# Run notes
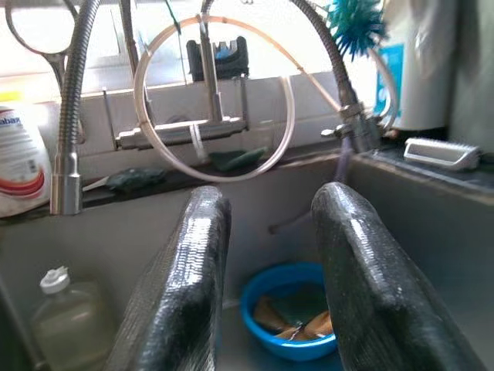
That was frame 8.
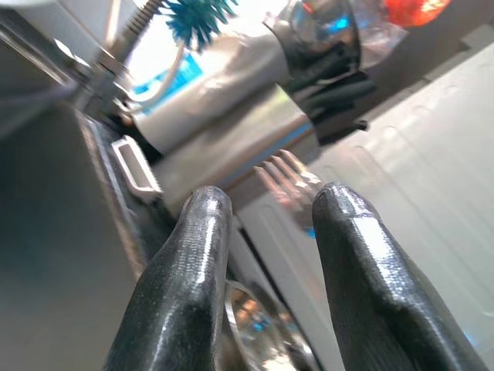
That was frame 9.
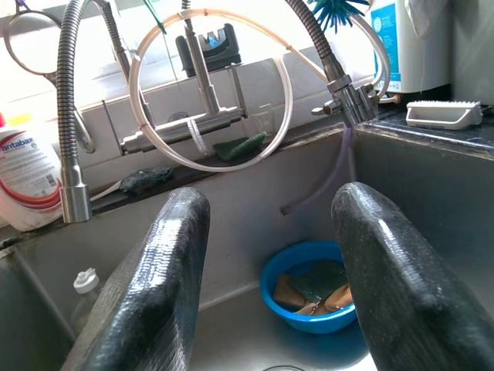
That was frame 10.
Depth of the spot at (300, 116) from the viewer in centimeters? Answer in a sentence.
Along the camera's viewing axis, the spot at (300, 116) is 51.2 centimeters out.
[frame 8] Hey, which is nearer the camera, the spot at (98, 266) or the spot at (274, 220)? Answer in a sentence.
Of the spot at (98, 266) and the spot at (274, 220), the one in front from the camera's view is the spot at (98, 266).
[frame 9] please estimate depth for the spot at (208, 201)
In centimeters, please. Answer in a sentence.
The camera's distance to the spot at (208, 201) comes out to 8.7 centimeters.
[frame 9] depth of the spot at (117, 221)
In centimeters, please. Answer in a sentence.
The camera is separated from the spot at (117, 221) by 30.8 centimeters.
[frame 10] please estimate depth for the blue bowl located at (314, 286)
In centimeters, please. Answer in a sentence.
From where the picture was taken, the blue bowl located at (314, 286) is about 46.6 centimeters away.
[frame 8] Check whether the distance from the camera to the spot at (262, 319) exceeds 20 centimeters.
Yes
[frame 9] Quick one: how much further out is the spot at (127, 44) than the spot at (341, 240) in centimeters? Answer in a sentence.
Relative to the spot at (341, 240), the spot at (127, 44) is further back by 16.9 centimeters.
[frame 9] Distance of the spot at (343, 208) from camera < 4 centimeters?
No
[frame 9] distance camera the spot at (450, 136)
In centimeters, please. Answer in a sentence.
The spot at (450, 136) lies at roughly 65.4 centimeters from the camera.
